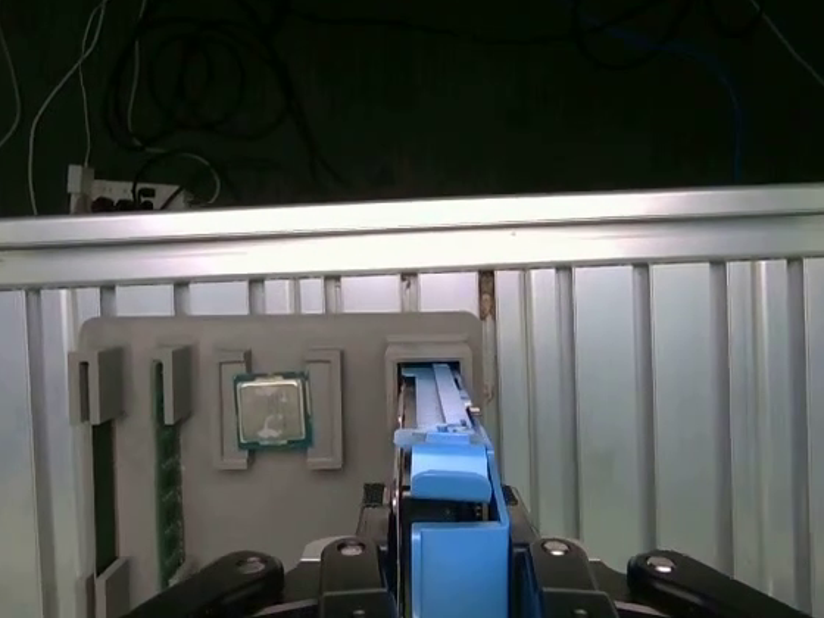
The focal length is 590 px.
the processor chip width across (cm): 3.5
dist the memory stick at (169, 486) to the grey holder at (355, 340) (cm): 11.5
